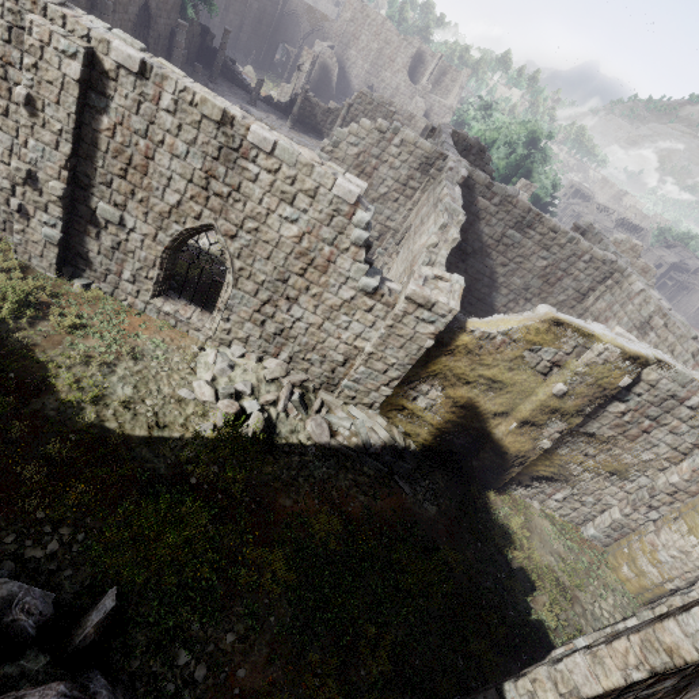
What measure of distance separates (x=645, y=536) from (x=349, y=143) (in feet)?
58.1

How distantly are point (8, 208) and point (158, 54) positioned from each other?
23.9 metres

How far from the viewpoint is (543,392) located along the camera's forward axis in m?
12.0

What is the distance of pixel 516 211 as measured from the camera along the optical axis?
61.3 feet

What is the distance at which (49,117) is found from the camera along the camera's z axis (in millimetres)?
9549

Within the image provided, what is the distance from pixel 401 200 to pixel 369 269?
9311 mm

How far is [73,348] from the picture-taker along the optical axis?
10.7m

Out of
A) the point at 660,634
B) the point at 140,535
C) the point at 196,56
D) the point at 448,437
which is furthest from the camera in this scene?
the point at 196,56

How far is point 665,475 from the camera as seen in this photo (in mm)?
13293

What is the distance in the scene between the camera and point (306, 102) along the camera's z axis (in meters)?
34.8

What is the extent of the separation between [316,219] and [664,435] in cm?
1127

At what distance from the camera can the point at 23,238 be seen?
1154cm

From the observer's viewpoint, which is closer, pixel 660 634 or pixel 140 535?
pixel 660 634

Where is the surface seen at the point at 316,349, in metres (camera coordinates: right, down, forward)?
(-0.94, -0.04, 12.59)

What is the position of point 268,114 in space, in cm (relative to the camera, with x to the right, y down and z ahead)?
(-653, -1892, 3348)

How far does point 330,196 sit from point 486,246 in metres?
12.1

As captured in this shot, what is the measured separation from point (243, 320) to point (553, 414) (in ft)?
29.7

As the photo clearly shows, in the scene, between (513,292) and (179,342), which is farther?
(513,292)

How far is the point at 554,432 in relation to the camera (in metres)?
12.7

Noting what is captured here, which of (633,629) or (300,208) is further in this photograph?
(300,208)

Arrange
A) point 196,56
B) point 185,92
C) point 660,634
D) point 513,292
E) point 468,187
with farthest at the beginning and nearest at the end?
1. point 196,56
2. point 513,292
3. point 468,187
4. point 185,92
5. point 660,634

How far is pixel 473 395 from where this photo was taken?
1255 centimetres

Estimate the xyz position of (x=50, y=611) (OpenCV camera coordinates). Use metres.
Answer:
(-4.48, 3.90, 6.75)
